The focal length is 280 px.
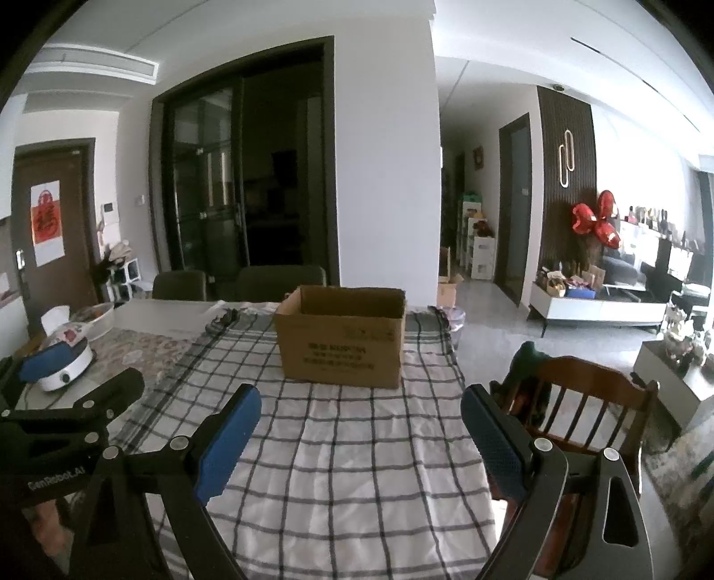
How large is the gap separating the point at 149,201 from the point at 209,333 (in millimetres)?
1779

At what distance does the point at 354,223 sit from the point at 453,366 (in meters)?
1.170

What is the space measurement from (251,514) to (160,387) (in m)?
0.390

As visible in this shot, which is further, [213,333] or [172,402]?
[213,333]

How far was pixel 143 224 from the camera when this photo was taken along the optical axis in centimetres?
167.1

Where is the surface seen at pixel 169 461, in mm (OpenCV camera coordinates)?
(-61, 49, 61)

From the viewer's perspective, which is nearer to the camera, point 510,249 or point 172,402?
point 172,402

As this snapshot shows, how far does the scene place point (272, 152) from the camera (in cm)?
158.0

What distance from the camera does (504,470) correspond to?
72mm

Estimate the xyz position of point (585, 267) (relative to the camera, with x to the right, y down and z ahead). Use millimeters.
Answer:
(2126, -374, 1958)

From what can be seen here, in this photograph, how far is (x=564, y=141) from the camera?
162.7 cm

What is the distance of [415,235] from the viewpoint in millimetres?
1521

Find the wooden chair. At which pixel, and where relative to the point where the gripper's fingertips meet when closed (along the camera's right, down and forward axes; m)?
[585, 402], offset (0.458, 0.158, 0.271)

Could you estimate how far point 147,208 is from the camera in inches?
63.75

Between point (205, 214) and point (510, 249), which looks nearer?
point (205, 214)

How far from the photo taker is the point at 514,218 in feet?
9.324

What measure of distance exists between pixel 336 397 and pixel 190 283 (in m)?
0.892

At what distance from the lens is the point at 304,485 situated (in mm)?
309
